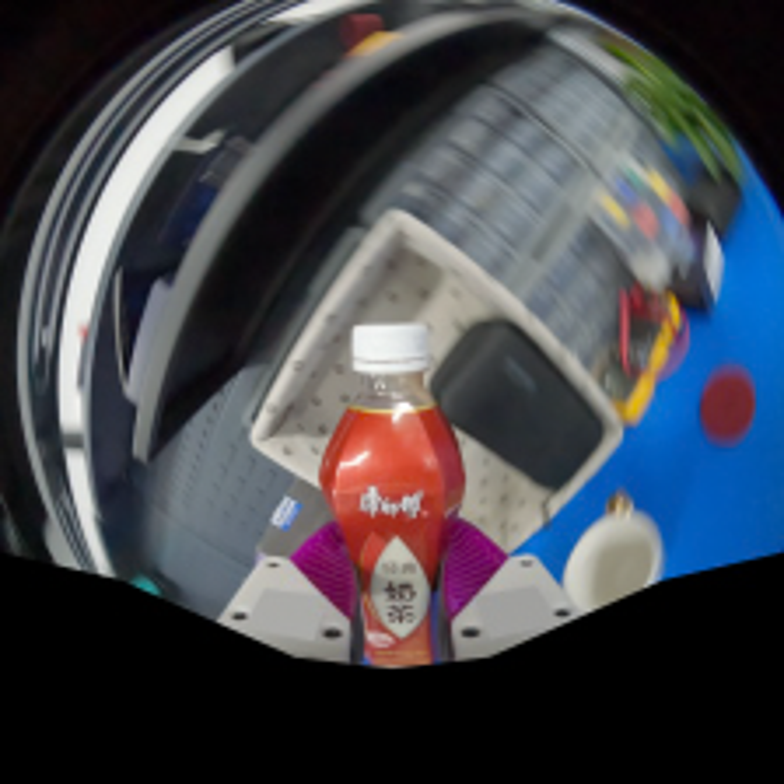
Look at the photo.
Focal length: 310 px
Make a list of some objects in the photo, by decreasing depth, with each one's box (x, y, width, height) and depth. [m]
beige plastic basket: [252, 210, 371, 343]; 0.298 m
black case: [430, 322, 172, 168]; 0.263 m

